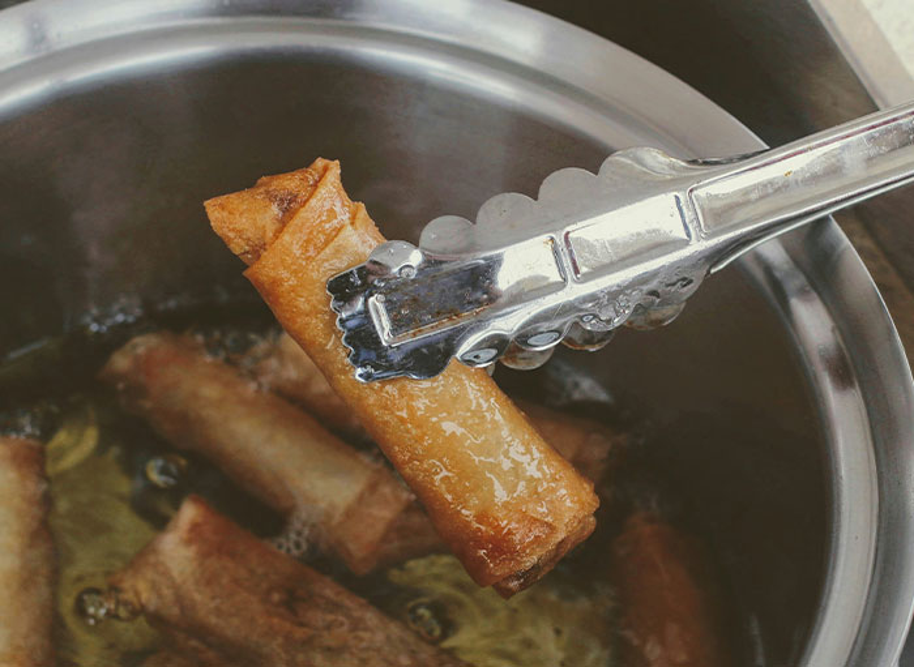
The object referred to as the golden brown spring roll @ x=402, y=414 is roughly 11 centimetres long.
